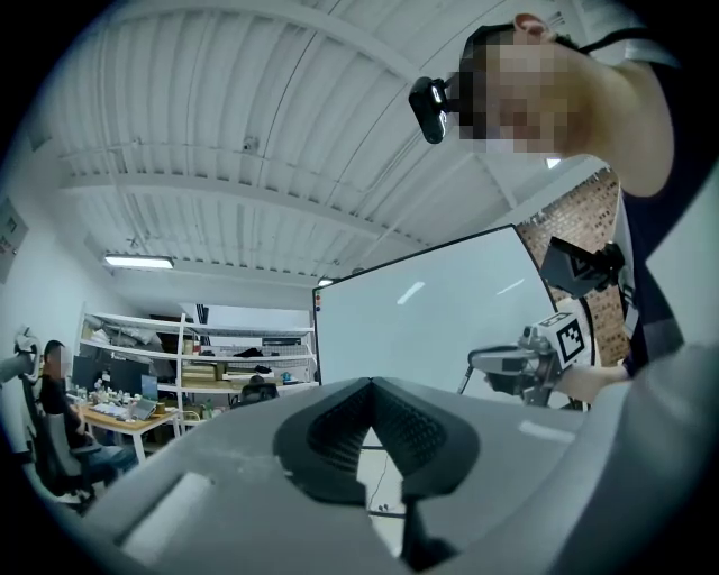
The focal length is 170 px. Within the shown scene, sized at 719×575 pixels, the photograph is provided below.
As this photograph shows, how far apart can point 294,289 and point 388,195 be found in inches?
95.15

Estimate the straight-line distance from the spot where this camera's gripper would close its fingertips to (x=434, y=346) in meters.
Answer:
0.645

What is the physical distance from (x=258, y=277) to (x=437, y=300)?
2.694 metres

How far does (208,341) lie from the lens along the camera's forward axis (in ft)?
12.949

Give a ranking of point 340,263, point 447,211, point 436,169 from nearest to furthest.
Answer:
point 436,169, point 447,211, point 340,263

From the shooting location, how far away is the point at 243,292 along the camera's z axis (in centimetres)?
262.8

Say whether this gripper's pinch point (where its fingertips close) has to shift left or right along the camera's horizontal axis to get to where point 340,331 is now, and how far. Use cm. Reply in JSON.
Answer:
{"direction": "left", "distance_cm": 12.5}

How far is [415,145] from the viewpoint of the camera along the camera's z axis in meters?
1.186

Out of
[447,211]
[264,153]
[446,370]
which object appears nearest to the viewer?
[446,370]

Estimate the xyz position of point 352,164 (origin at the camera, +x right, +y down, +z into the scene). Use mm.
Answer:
(-105, -1156, 1312)

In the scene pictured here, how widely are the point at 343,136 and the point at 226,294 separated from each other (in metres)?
2.902

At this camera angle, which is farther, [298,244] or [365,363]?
[298,244]

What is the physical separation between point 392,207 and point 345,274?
1604 mm

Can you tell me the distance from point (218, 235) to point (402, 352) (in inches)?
95.03

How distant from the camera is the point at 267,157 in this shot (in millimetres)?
1094

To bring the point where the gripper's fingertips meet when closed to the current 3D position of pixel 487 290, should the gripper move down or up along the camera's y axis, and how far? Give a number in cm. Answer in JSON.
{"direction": "up", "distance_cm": 6.3}

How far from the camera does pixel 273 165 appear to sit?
117.6 centimetres

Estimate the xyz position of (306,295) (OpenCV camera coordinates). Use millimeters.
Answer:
(-1157, 69, 3295)

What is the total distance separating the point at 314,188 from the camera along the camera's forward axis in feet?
4.861

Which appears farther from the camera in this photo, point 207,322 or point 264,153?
point 207,322

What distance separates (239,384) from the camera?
65.87 inches

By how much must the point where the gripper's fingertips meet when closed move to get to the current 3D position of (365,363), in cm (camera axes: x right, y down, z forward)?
(0.1, 27.8, 64.6)

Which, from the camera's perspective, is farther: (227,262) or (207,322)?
(207,322)

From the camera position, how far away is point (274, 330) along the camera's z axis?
2256mm

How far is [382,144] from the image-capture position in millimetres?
1166

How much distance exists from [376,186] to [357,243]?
0.909 metres

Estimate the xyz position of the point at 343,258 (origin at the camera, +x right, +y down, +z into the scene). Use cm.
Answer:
(-33.0, -54.1, 267.0)
